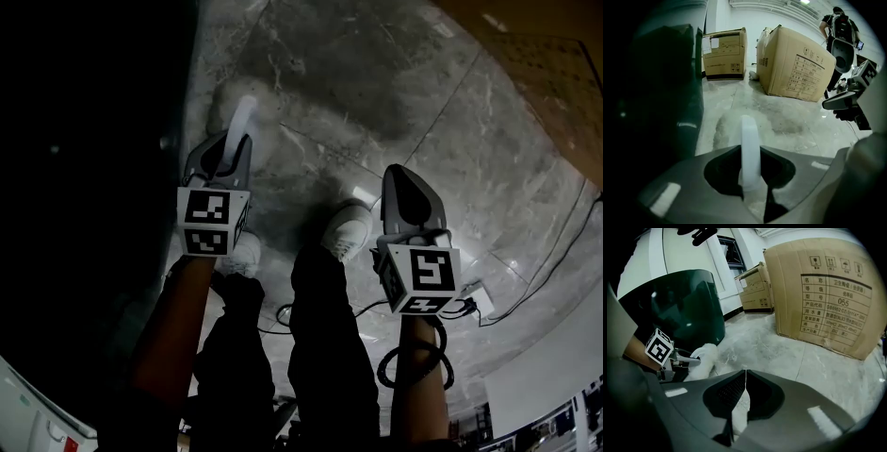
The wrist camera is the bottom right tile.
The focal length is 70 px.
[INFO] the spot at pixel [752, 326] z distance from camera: 570 millimetres
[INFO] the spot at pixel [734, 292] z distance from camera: 945 millimetres
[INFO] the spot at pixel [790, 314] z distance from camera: 254 millimetres
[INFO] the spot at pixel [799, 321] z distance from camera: 239 millimetres
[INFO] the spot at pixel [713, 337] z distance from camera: 448 millimetres
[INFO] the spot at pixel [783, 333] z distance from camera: 344 millimetres
